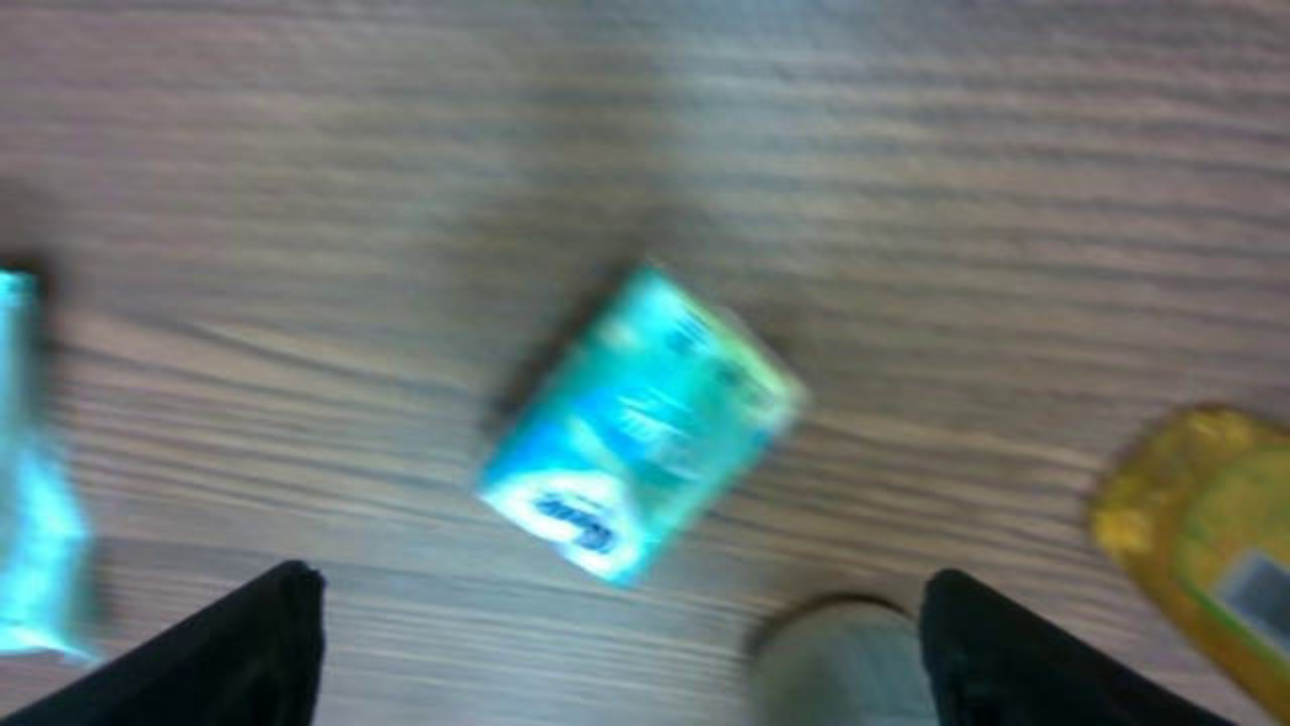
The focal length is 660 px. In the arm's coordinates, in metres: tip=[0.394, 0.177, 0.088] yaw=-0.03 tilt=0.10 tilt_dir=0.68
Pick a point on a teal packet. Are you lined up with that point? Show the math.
Teal packet: at (670, 400)
Going straight down, the gripper lands at: (619, 414)
Error right in the picture ≈ 0.012 m
Error up in the picture ≈ 0.003 m
Picture right, in the arm's axes = (cos(yaw), sin(yaw)) = (cos(-0.03), sin(-0.03)) = (1.000, -0.030)
Picture up, in the arm's axes = (-sin(yaw), cos(yaw)) = (0.030, 1.000)
Move = error right × picture right + error up × picture up = 0.012 × (1.000, -0.030) + 0.003 × (0.030, 1.000) = (0.012, 0.003) m
New position = tip + move = (0.394, 0.177) + (0.012, 0.003) = (0.406, 0.180) m
Length of the move = √(0.012² + 0.003²) = 0.012 m
Lined up (within 0.02 m)? 0.012 < 0.02, so yes
